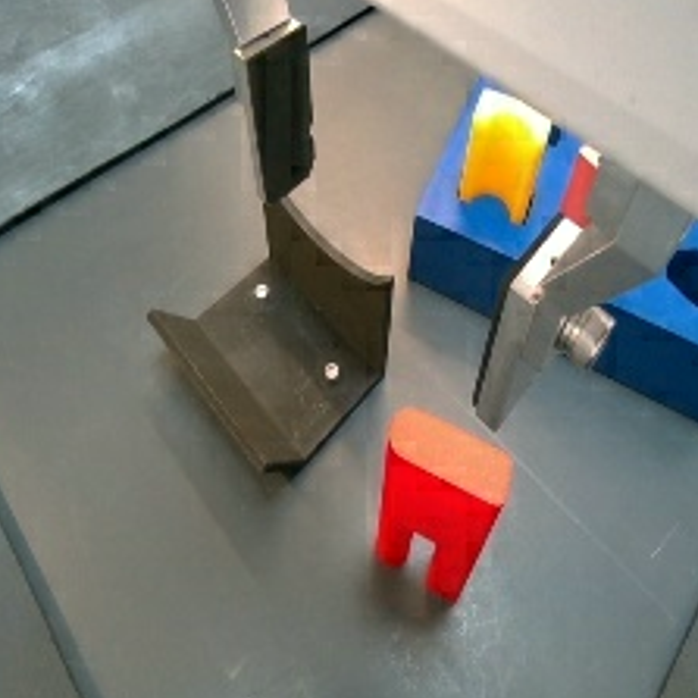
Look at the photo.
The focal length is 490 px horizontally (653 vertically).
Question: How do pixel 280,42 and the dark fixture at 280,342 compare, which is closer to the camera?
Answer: Pixel 280,42.

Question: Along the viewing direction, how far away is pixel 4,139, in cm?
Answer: 40.5 centimetres.

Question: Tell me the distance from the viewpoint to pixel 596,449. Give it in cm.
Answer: 31.8 centimetres.

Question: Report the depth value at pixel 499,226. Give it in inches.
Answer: 13.5 inches.

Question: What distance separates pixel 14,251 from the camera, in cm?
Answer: 39.9 centimetres.

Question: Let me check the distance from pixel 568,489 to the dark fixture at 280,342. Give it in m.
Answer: 0.205 metres.

